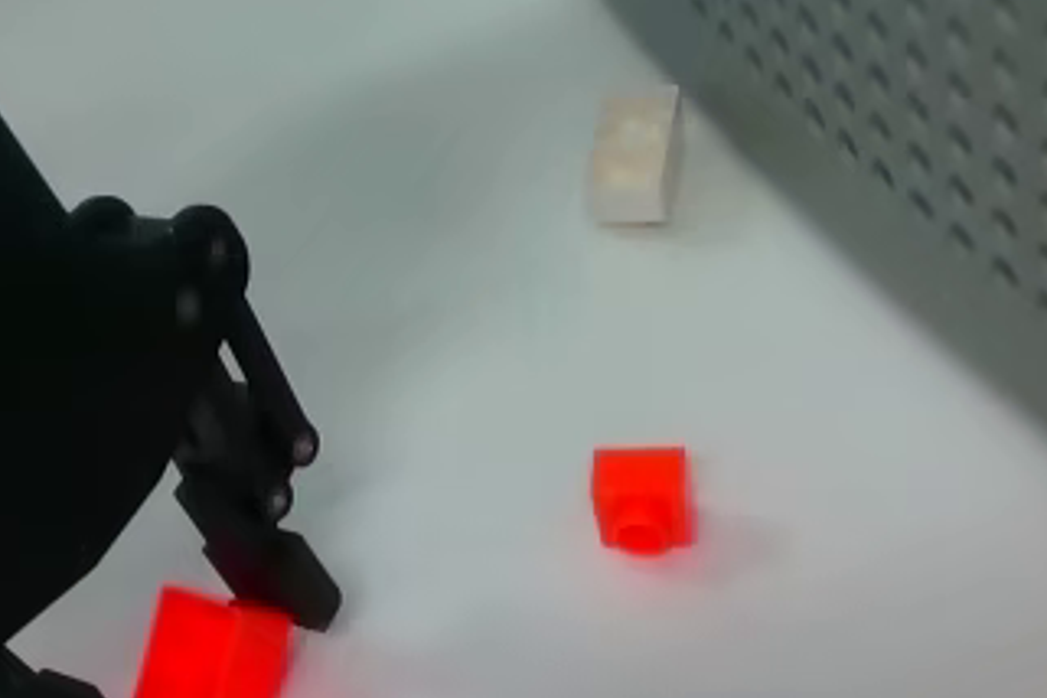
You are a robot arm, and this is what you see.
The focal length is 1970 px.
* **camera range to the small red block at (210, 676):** 0.321 m
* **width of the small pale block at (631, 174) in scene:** 0.017 m
